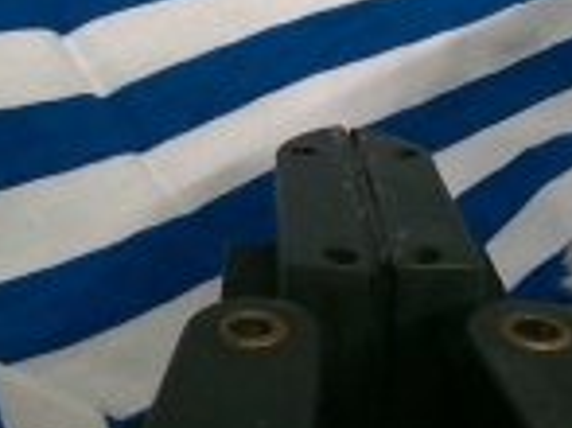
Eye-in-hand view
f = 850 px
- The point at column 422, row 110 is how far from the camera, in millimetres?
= 150
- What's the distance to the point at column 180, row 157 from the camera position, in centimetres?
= 12.8
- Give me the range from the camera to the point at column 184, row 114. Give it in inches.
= 5.2
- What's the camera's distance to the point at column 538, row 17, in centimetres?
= 17.1
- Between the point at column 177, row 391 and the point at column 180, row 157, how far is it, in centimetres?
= 6.7
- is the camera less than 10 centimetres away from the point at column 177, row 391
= yep
